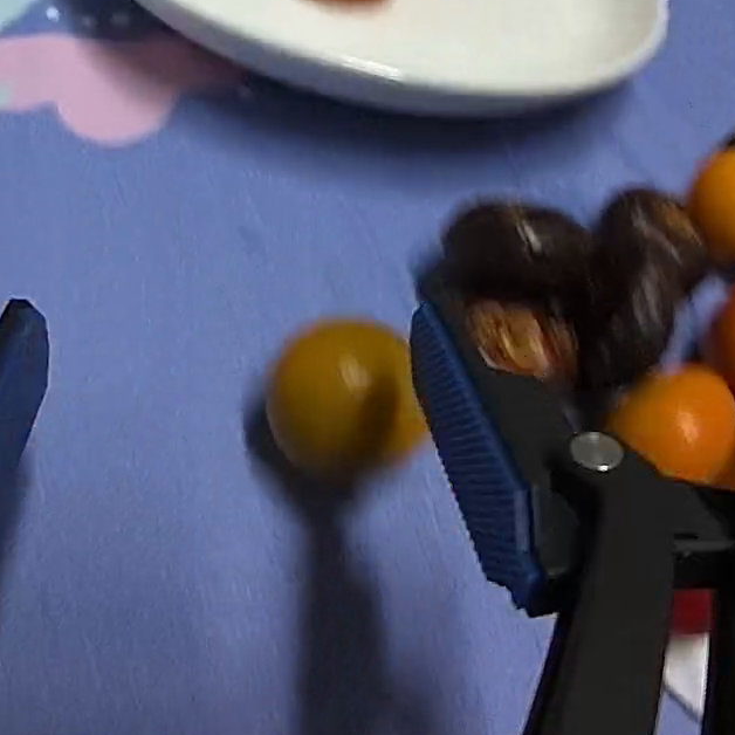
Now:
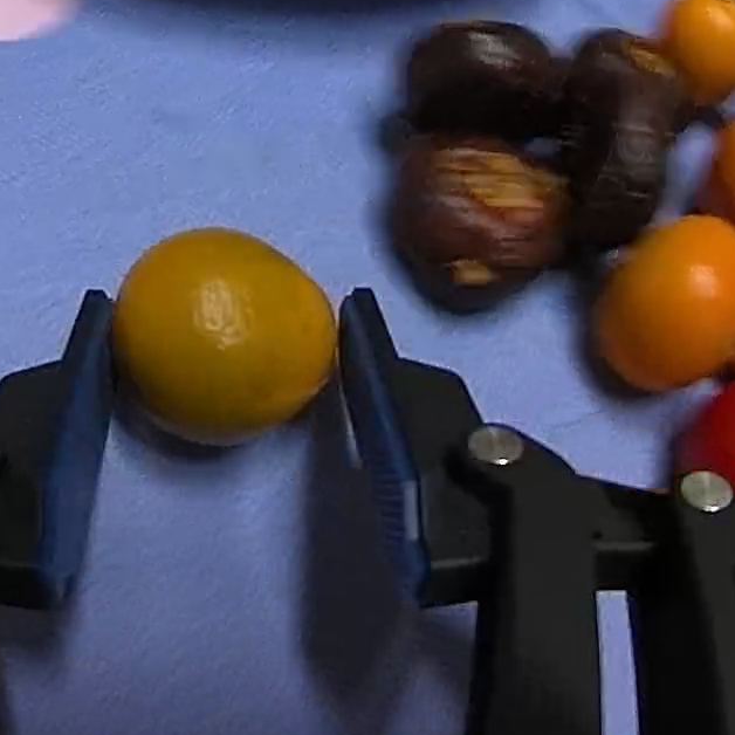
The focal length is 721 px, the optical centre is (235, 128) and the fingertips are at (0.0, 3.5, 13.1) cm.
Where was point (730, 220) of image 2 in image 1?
[721, 372]
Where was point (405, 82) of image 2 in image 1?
[454, 246]
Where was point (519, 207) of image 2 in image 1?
[537, 362]
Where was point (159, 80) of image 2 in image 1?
[241, 203]
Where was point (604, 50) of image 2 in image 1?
[638, 207]
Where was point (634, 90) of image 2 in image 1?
[655, 259]
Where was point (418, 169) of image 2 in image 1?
[460, 319]
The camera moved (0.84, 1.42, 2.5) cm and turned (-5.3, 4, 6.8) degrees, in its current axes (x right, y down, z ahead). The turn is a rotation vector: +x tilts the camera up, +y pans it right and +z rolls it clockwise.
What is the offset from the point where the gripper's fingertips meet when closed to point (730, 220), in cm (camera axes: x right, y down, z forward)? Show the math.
Match in image 1: (721, 372)
Lens distortion: too large to triangulate
Estimated depth ≈ 14.3 cm
Right of the camera ≈ 12.0 cm
Down from the camera ≈ 2.2 cm
From the fingertips = (right, down, depth) − fingertips = (12.0, 2.2, 14.3) − (0.0, 3.5, 13.1) = (12.0, -1.3, 1.2) cm
Would closing now pinch that exact spot? no
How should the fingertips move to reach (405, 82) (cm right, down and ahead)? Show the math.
Match in image 1: (454, 246)
Lens distortion: too large to triangulate
Estimated depth ≈ 15.4 cm
Right of the camera = (x − centre x) × depth ÷ focal length = (405 − 235) × 15.4 ÷ 721 = 3.6 cm
Down from the camera = (y − centre y) × depth ÷ focal length = (82 − 128) × 15.4 ÷ 721 = -1.0 cm
From the fingertips = (right, down, depth) − fingertips = (3.6, -1.0, 15.4) − (0.0, 3.5, 13.1) = (3.6, -4.5, 2.3) cm
Would closing now pinch that exact spot? no
